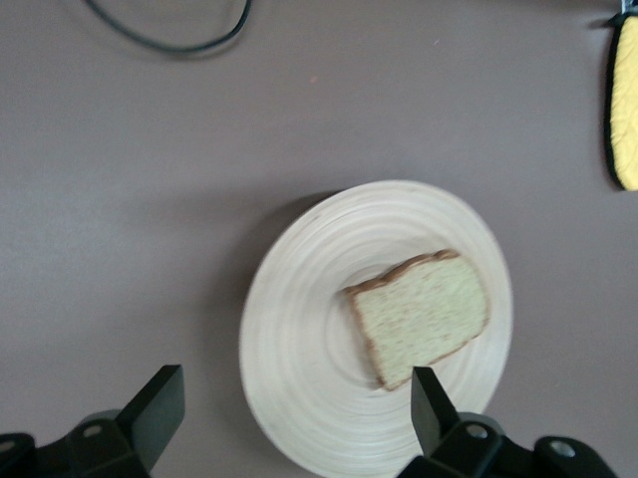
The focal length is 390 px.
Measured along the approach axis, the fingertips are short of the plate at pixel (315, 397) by 212 mm.
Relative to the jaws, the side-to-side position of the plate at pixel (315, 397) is 3 mm to the right.
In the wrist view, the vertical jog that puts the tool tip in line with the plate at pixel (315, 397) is 111 mm down.
